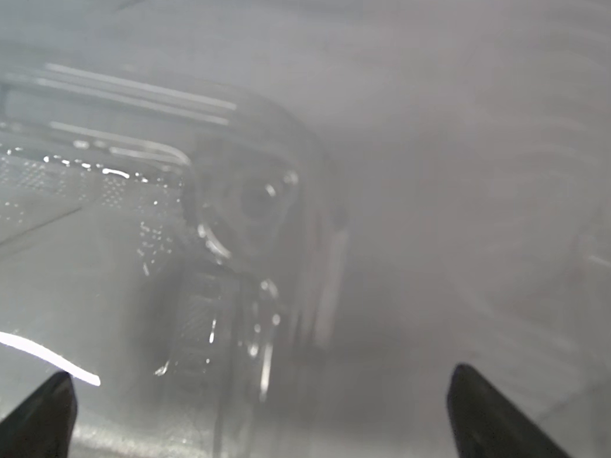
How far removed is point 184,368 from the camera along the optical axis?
0.388 feet

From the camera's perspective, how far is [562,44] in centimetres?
12.3

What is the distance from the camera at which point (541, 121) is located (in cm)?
12.4

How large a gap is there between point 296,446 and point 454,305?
0.060m

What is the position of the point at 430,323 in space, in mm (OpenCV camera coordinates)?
(36, 25, 124)

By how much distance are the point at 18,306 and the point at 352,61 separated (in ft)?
0.402

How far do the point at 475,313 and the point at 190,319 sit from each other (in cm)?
8.4

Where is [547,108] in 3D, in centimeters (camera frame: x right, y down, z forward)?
(7.1, -3.4, 12.4)

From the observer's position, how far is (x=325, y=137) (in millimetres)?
118

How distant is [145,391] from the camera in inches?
4.63

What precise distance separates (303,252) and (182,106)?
0.055m

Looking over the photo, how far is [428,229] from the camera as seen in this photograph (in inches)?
4.83

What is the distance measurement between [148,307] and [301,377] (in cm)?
4.9

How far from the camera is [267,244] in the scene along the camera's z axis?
118 millimetres

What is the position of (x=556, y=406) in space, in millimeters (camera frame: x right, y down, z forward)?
(71, 46, 129)

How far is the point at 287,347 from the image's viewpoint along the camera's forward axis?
12.1 cm

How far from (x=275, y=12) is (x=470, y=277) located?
3.71 inches

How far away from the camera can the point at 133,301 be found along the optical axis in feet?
0.379
